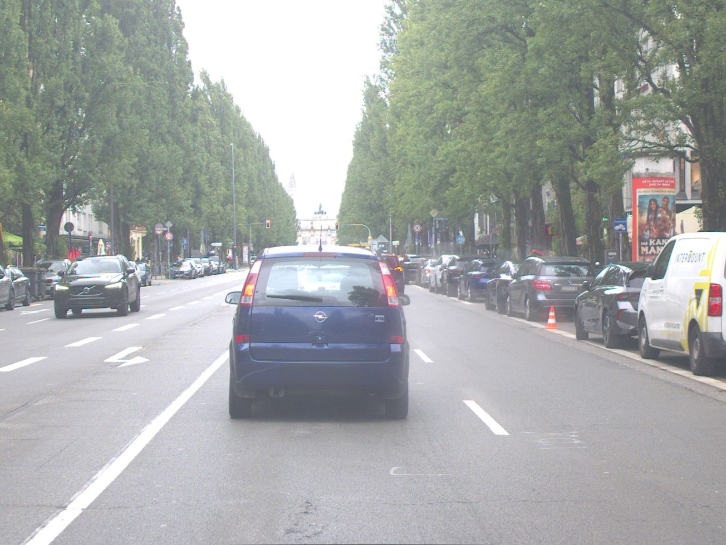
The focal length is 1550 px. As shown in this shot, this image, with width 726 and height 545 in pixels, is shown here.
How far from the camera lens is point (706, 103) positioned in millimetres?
37475

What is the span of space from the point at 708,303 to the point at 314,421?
7.70 m

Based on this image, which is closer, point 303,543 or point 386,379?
point 303,543

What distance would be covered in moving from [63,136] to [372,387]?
67273 mm

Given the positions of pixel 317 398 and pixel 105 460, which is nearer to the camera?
pixel 105 460

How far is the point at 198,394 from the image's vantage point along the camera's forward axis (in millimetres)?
16716

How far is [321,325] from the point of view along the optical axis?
13.5 meters

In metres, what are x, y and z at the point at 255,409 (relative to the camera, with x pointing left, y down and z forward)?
(0.95, 1.20, 13.74)

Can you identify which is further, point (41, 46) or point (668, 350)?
point (41, 46)

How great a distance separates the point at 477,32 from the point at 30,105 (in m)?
27.5

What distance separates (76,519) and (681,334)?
45.9ft

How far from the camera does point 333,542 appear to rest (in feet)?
27.3

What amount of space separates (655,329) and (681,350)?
1791mm

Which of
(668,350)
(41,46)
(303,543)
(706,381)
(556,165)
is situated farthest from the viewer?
(41,46)

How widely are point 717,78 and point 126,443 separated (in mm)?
26631

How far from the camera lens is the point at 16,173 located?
67.5 metres

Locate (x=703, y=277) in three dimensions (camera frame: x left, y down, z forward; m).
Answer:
(-4.48, 0.06, 20.49)

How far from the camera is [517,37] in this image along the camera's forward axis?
65384 millimetres

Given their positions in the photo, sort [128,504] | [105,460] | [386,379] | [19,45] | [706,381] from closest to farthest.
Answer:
[128,504]
[105,460]
[386,379]
[706,381]
[19,45]

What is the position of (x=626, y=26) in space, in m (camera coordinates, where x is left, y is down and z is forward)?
(-7.34, -6.81, 43.36)

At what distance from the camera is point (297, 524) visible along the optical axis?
887cm

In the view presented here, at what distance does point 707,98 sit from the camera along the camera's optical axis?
36738 mm

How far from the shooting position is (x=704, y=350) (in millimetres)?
20342
